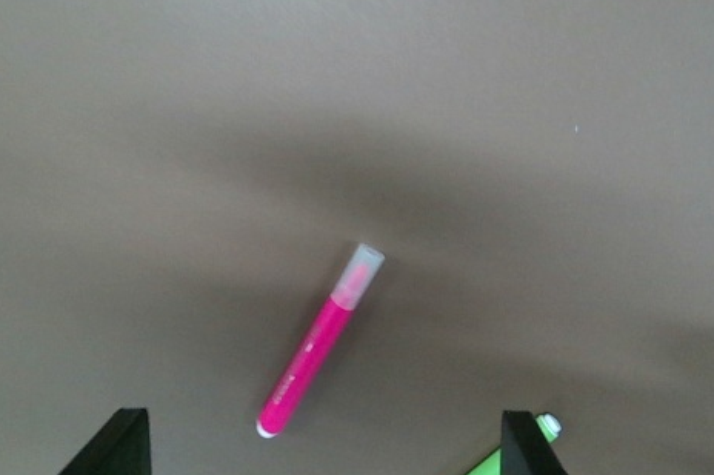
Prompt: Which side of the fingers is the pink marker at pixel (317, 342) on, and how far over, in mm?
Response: left 16

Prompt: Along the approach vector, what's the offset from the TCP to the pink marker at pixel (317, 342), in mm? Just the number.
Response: 168

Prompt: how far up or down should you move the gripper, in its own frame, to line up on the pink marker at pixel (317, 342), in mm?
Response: down 33

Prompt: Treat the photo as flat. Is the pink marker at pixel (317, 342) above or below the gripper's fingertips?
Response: above

